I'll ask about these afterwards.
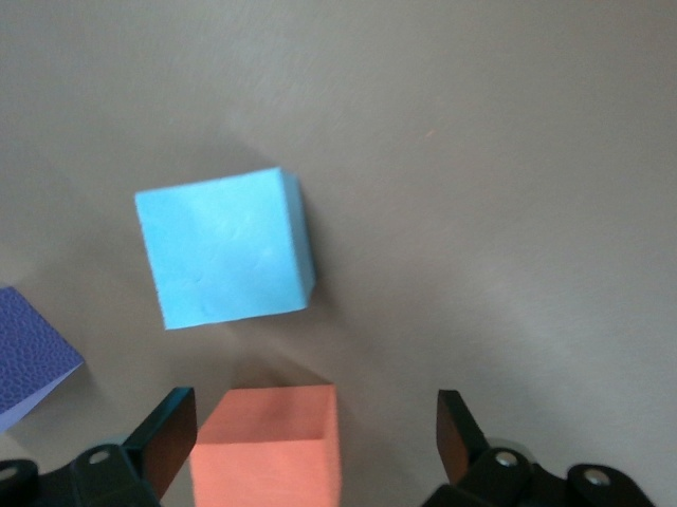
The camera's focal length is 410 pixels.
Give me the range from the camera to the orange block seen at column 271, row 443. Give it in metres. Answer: 0.180
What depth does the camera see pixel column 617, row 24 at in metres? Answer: 0.203
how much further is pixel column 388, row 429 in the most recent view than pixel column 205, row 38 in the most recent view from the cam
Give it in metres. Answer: 0.033
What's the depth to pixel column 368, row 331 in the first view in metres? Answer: 0.231
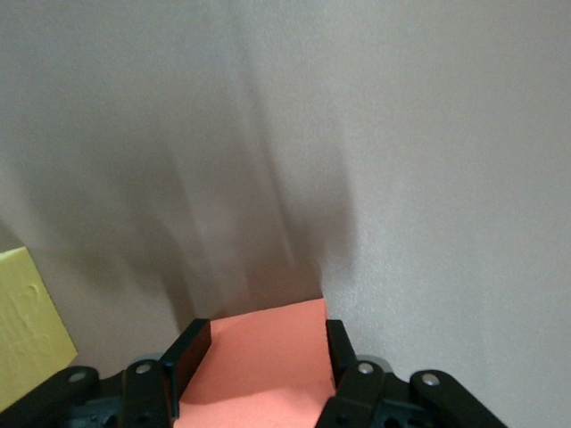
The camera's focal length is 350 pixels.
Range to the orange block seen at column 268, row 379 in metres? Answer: 0.128
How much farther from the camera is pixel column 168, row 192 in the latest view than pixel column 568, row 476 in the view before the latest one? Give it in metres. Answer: 0.056
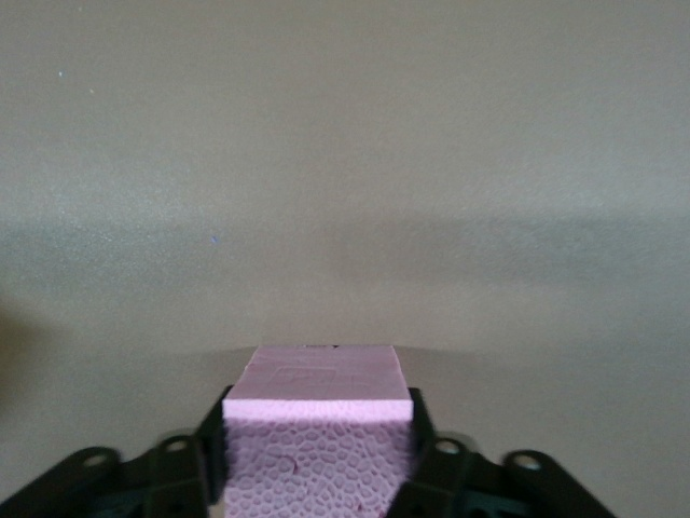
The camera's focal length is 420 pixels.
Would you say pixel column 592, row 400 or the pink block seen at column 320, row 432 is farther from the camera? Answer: pixel column 592, row 400
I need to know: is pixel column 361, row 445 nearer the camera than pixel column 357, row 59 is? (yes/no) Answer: Yes
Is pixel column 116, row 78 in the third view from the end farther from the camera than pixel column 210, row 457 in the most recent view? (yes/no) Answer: Yes
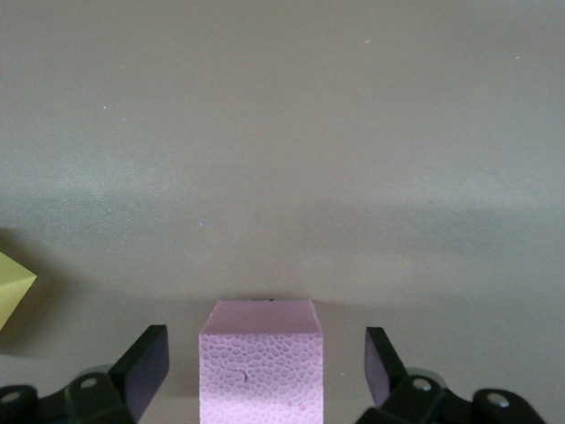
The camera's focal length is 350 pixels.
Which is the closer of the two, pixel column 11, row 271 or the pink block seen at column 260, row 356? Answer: pink block seen at column 260, row 356
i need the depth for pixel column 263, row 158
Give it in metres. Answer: 0.224
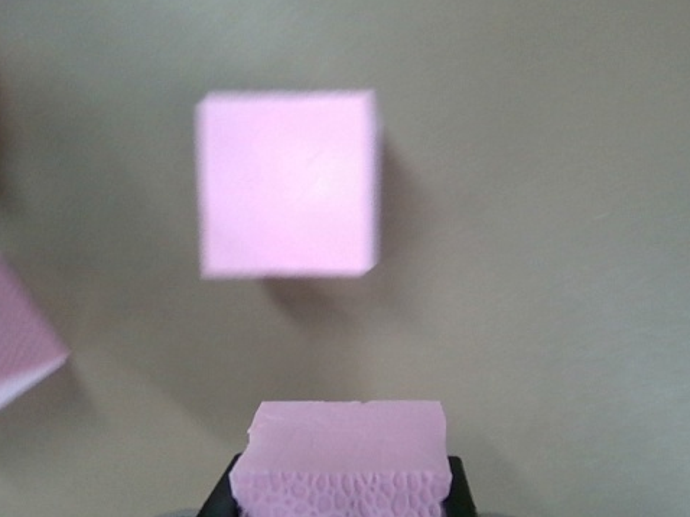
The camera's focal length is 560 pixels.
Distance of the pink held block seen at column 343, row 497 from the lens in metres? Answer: 0.135
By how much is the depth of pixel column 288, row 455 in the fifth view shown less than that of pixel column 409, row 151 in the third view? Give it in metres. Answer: 0.035
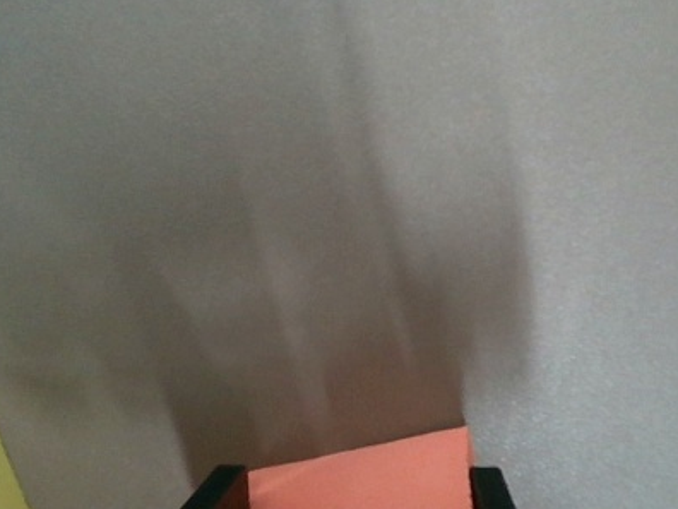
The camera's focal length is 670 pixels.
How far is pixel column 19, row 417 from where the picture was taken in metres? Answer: 0.174
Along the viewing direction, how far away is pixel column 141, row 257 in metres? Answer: 0.163
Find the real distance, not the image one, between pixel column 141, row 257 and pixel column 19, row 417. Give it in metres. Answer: 0.054
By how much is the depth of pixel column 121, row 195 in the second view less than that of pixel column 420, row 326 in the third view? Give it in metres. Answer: 0.033
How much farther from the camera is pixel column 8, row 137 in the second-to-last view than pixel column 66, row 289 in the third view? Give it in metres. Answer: 0.093
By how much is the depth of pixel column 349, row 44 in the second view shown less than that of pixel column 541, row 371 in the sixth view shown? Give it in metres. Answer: 0.023
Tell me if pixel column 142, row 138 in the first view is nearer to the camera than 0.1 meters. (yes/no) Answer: No
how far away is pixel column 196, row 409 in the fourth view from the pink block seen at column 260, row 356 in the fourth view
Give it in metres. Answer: 0.095
